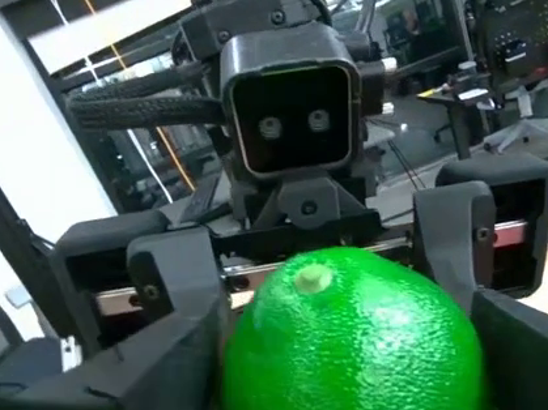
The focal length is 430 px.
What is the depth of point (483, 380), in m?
0.088
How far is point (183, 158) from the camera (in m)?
3.434
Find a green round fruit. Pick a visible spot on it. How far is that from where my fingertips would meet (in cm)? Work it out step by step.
Where the fingertips would meet: pixel (355, 307), depth ≈ 10.9 cm
Green round fruit: pixel (353, 393), depth ≈ 7.8 cm
Ahead = object depth − fingertip depth = 7.8 − 10.9 = -3.1 cm
Right of the fingertips ≈ -0.3 cm
Down from the fingertips ≈ 1.1 cm
Straight-line distance = √(ahead² + right² + down²) = √((-3.1)² + (-0.3)² + 1.1²) = 3.3 cm
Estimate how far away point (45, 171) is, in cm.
298.2
